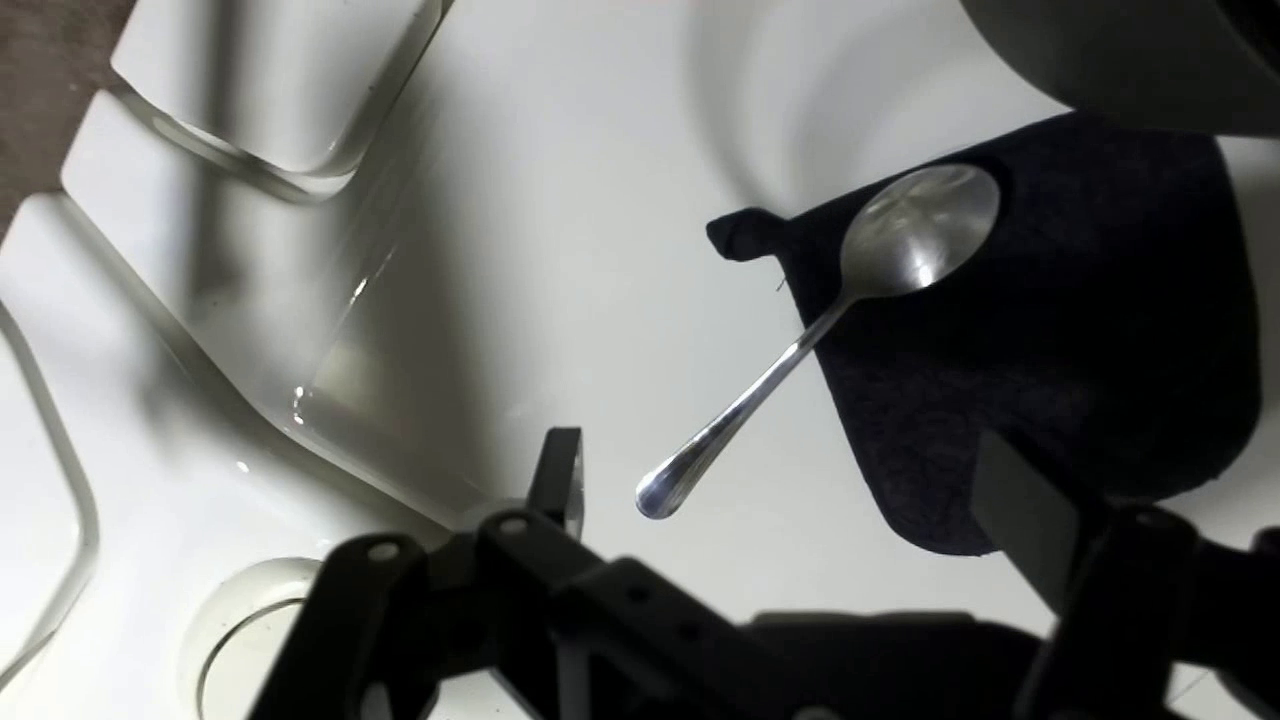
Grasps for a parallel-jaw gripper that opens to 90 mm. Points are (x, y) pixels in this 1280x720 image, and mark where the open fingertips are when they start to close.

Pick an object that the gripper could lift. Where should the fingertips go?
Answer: [[891, 131], [921, 317]]

